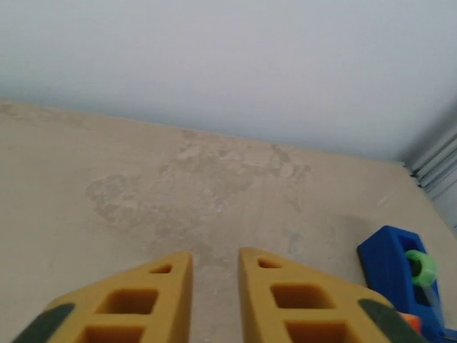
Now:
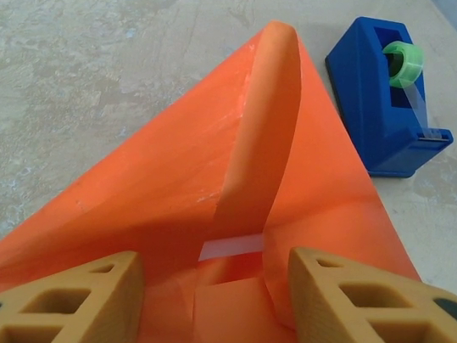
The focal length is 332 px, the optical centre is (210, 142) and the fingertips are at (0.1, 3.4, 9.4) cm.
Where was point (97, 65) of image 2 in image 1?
[198, 232]
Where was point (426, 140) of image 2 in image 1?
[445, 339]
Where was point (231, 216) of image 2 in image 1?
out of view
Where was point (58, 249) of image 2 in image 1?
out of view
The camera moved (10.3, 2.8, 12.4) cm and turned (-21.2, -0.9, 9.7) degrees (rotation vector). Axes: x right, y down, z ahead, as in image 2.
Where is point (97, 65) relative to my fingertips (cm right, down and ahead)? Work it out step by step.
Same point in image 1: (198, 232)
Lens distortion: small
With the camera's turn undone = (198, 232) rotated by (21.2, 0.9, -9.7) degrees = (208, 108)
Disparity in x = 208 - 97 = 111 px
Pixels from centre = 208 - 210 = -2 px
Depth = (focal length * move right - pixels from centre * move ahead) / disparity = (332 * 10.3 - (-2) * 12.4) / 111 = (3419.6 - (-24.8)) / 111 = 3444.4 / 111 = 31.0 cm
Right of the camera = (x - centre x) * depth / focal length = (97 - 210) * 31.0 / 332 = -10.6 cm
Down from the camera = (y - centre y) * depth / focal length = (65 - 142) * 31.0 / 332 = -7.2 cm
From the fingertips = (right, down, depth) - fingertips = (-10.6, -7.2, 31.0) - (0.1, 3.4, 9.4) = (-10.7, -10.6, 21.6) cm
Between the fingers? no
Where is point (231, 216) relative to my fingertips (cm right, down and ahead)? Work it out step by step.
Same point in image 1: out of view, so can't triangulate
Estimated depth: about 9.2 cm
Right of the camera = (x - centre x) * depth / focal length = (231 - 210) * 9.2 / 332 = 0.6 cm
Down from the camera = (y - centre y) * depth / focal length = (216 - 142) * 9.2 / 332 = 2.1 cm
From the fingertips = (right, down, depth) - fingertips = (0.6, 2.1, 9.2) - (0.1, 3.4, 9.4) = (0.5, -1.3, -0.2) cm
Between the fingers? maybe
